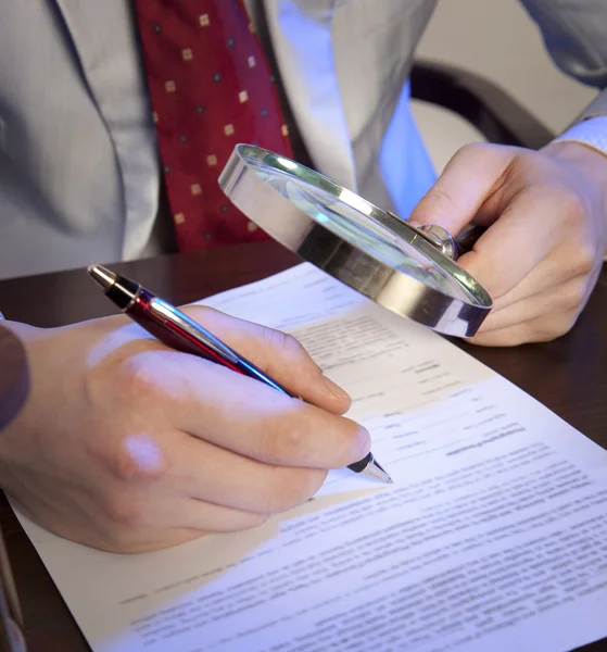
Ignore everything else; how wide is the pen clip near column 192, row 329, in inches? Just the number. 0.2
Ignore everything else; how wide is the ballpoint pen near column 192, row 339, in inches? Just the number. 0.4
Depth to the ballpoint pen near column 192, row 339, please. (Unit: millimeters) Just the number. 417
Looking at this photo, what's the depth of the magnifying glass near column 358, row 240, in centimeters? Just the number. 42.0
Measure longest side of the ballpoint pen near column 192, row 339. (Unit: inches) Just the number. 5.3
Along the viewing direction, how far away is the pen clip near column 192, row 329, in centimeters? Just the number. 41.5
